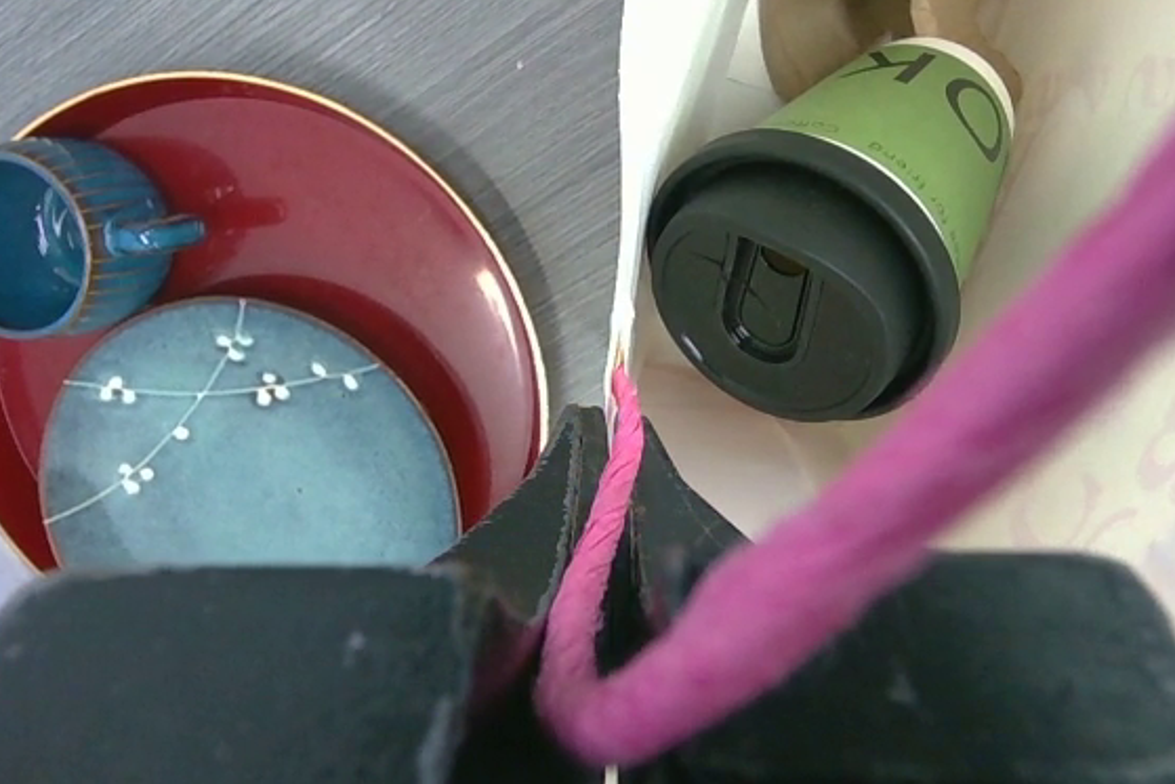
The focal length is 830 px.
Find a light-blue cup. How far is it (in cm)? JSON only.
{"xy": [99, 230], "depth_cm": 33.2}
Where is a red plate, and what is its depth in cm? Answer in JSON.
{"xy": [333, 223], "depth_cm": 38.4}
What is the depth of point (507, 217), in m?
0.382
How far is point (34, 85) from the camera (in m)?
0.384
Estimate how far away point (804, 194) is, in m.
0.196
